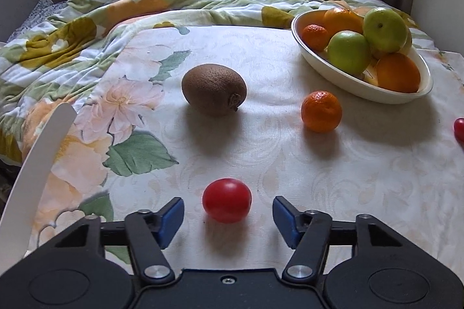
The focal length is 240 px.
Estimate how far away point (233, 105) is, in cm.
20.4
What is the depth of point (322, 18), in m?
0.281
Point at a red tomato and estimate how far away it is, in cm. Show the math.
Position in the image: (227, 200)
Edges: (201, 201), (251, 201)
Size in pixels = 251 - 201 = 50 px
Actual size ~ 3.3 cm
Distance from the camera = focal length * actual size / size in pixels = 240 * 3.3 / 50 = 15.8 cm
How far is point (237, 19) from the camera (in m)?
0.656
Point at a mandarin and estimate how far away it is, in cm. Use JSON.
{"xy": [321, 111], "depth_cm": 18.9}
